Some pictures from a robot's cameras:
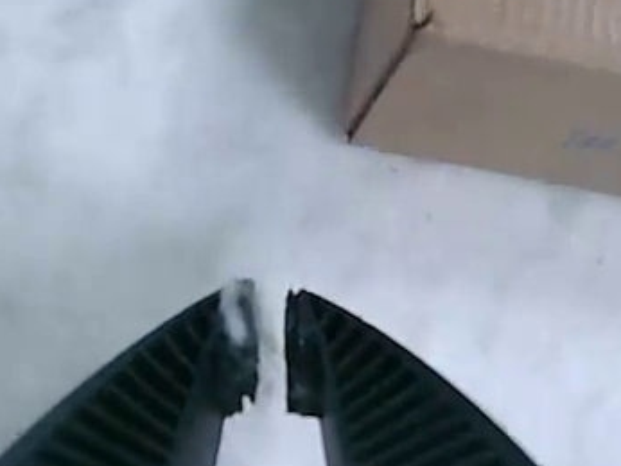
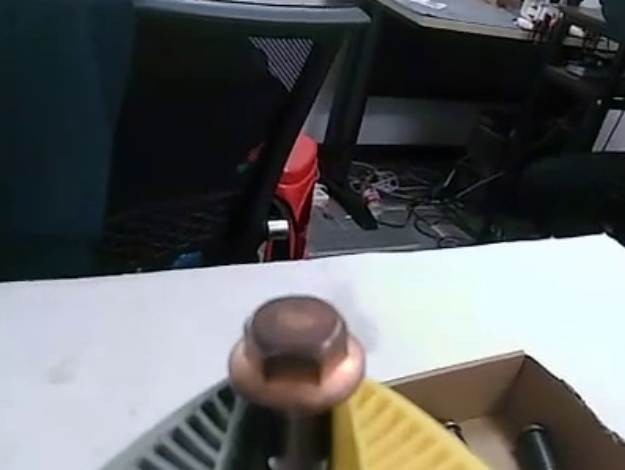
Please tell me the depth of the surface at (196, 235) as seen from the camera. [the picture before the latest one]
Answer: About 0.156 meters.
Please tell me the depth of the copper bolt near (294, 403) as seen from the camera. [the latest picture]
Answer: About 0.113 meters.
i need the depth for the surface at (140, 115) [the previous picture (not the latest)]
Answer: About 0.159 meters.
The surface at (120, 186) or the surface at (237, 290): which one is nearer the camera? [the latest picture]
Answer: The surface at (237, 290).
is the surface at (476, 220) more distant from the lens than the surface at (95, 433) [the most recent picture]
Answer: Yes.
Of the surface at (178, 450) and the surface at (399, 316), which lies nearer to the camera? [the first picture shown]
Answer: The surface at (178, 450).
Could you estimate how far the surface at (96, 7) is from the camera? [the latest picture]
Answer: About 0.562 meters.
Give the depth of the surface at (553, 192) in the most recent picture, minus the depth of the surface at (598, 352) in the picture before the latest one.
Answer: 2.060 meters.
